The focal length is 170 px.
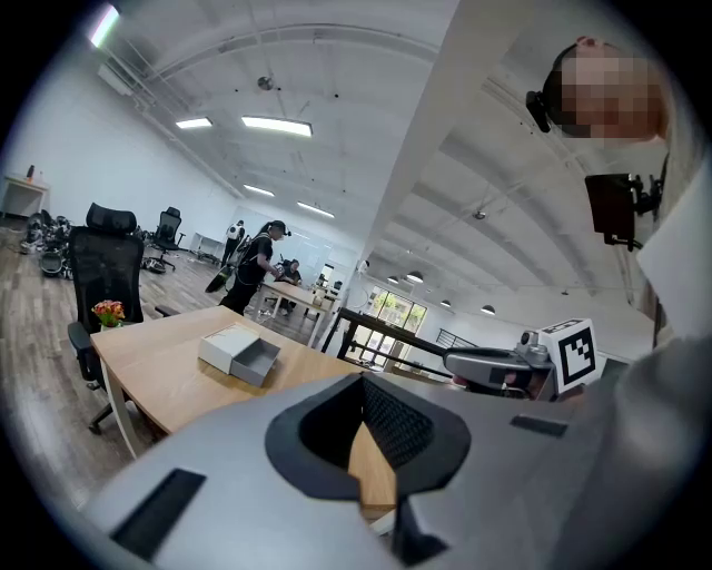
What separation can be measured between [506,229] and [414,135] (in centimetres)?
350.5

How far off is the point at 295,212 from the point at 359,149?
3.51 metres

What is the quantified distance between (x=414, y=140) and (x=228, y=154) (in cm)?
593.6

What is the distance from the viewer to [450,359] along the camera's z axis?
0.18 meters

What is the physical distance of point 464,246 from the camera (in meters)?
4.22

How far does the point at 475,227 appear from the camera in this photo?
3124mm

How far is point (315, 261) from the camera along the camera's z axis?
5527 millimetres

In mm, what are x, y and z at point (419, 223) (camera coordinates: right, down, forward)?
(1660, -1742, 4283)

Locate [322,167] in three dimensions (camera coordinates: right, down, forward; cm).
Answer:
(-93.1, -299.8, 364.7)

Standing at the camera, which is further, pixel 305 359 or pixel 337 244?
pixel 337 244

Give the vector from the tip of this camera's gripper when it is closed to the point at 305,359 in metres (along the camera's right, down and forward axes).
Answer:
(-0.293, 0.329, 0.716)

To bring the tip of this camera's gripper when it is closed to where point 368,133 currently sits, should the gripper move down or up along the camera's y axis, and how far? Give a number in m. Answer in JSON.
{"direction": "up", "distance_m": 2.638}

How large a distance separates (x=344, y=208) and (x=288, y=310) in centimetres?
370.4

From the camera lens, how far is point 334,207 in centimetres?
539.5

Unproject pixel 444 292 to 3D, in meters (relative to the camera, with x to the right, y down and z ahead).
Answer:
(3.332, 0.212, 6.158)

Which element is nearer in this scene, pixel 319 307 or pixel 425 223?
pixel 319 307

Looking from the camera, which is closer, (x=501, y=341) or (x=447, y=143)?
(x=447, y=143)

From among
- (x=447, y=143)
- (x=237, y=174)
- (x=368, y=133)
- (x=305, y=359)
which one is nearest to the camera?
(x=305, y=359)

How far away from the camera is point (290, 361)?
2.428ft

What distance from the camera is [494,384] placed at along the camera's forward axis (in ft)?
0.46

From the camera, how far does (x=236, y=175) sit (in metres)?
4.09

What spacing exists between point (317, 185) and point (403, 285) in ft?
14.61

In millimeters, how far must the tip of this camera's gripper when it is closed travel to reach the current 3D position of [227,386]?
579

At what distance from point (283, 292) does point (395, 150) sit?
9.771ft

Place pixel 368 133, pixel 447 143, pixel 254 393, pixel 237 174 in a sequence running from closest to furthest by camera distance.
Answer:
1. pixel 254 393
2. pixel 447 143
3. pixel 368 133
4. pixel 237 174

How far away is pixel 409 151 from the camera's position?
2.862 feet

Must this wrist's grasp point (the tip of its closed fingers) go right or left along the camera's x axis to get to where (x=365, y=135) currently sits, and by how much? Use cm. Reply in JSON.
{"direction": "right", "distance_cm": 9.9}
